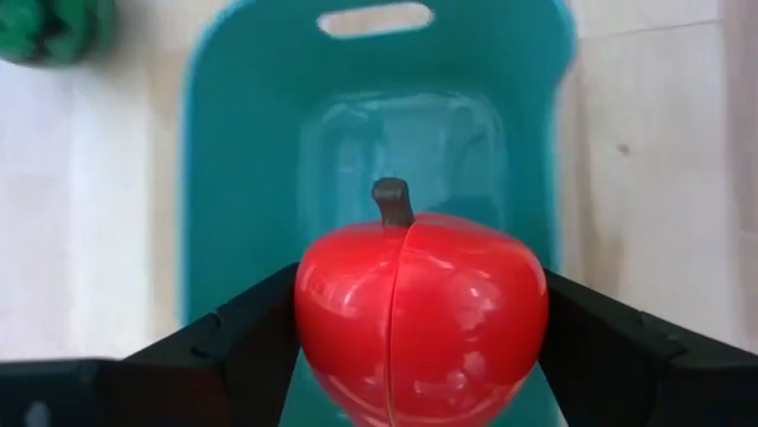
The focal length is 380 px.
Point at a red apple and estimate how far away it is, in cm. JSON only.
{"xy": [422, 314], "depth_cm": 6.8}
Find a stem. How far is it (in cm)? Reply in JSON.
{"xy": [393, 203], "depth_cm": 8.1}
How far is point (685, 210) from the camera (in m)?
0.131
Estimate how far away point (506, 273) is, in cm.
7.3
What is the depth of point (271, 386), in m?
0.079
